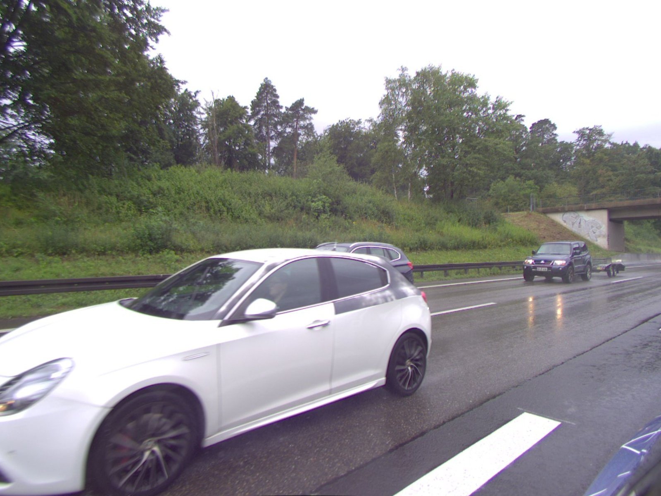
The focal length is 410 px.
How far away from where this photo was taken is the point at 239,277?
11.3 ft

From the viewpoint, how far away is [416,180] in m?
31.6

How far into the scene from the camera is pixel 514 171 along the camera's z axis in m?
77.4

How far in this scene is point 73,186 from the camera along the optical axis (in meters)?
15.9

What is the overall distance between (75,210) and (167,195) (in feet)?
15.0

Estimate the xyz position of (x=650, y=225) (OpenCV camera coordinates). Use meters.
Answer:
(53.27, -3.55, 71.82)

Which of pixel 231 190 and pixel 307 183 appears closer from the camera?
pixel 231 190

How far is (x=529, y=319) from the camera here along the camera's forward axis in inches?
340

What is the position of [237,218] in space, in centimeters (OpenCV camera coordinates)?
(-431, -134, 1872)

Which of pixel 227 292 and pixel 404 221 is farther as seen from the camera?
pixel 404 221

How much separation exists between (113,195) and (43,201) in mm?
2573

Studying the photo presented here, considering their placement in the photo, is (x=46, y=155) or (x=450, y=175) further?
(x=450, y=175)

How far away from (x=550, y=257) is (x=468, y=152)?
1984 centimetres

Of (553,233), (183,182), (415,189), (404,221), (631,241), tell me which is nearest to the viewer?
(183,182)

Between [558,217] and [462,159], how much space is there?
20665 mm

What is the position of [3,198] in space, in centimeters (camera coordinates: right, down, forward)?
(-1147, -167, 1370)

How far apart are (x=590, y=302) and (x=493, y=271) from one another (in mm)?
12602

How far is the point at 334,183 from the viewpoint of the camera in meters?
23.5

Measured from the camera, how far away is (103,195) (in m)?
15.5

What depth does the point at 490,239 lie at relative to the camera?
29.7 metres

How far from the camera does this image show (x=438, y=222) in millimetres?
28923

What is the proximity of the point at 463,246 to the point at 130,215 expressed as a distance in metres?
20.4

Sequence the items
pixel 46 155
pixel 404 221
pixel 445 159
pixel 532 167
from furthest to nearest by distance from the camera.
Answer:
1. pixel 532 167
2. pixel 445 159
3. pixel 404 221
4. pixel 46 155
